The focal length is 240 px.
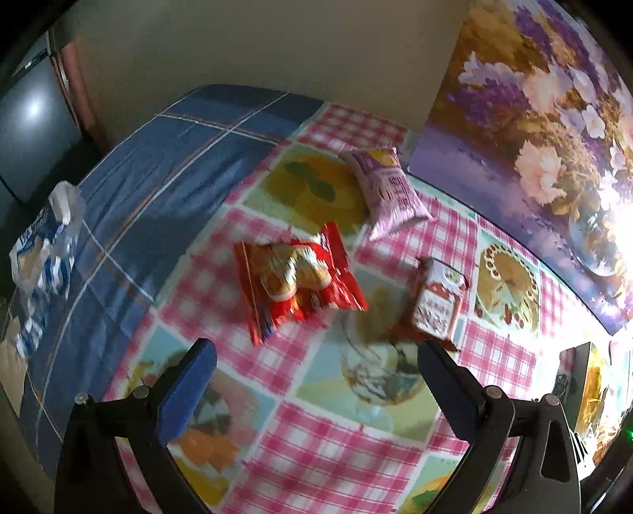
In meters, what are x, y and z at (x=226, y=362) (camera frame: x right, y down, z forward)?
(-0.066, 0.068, 0.163)

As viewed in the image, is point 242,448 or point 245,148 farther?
point 245,148

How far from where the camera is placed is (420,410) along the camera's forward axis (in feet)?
0.51

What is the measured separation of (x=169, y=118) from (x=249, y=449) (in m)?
0.47

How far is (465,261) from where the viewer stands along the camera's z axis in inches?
8.57

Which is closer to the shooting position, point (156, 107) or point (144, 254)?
point (144, 254)

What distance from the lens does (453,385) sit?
0.234 ft

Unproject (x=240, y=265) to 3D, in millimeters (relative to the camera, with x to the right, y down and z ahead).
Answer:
(-55, -4, 174)

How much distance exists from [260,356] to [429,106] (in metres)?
0.38

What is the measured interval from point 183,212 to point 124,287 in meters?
0.10

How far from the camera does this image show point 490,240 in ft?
0.77

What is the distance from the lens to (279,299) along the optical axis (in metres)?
0.15

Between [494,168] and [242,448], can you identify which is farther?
[494,168]

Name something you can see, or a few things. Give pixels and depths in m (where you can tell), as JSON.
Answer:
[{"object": "pink pouch", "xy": [390, 190], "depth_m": 0.199}, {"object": "brown-red wrapped cake", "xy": [435, 305], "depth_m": 0.169}, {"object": "blue plaid cloth", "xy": [158, 158], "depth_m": 0.252}, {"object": "checked tablecloth", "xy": [317, 447], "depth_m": 0.142}, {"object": "red biscuit packet", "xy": [297, 281], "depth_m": 0.155}, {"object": "blue-white tissue pack", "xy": [44, 257]}]

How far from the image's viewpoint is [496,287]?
0.21 metres

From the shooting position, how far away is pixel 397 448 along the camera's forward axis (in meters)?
0.14

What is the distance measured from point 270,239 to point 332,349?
10.6 cm

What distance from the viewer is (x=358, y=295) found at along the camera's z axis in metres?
0.17
